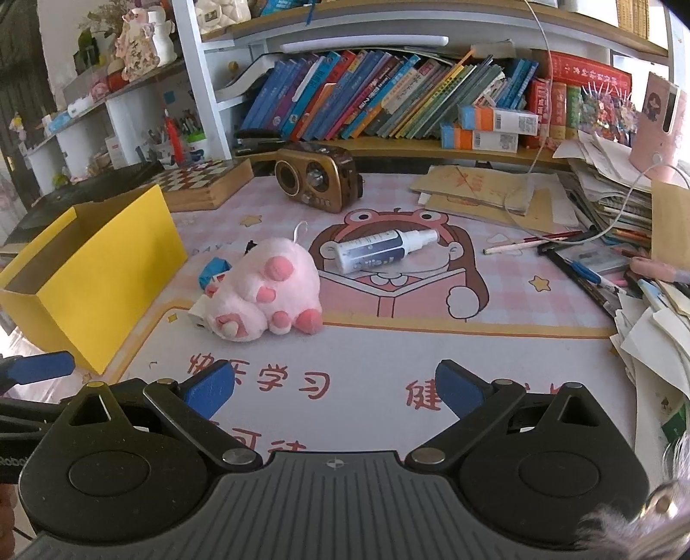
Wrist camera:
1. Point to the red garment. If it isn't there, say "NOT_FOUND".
NOT_FOUND
2. Give the depth of pixel [561, 73] relative to the camera. Measure in centimetres. Round it. Don't use digits.
Thirty-nine centimetres.
3. whats closer to the camera pixel [482, 421] or pixel [338, 76]
Pixel [482, 421].
4. Does this frame include the chessboard box? Answer yes or no.
Yes.
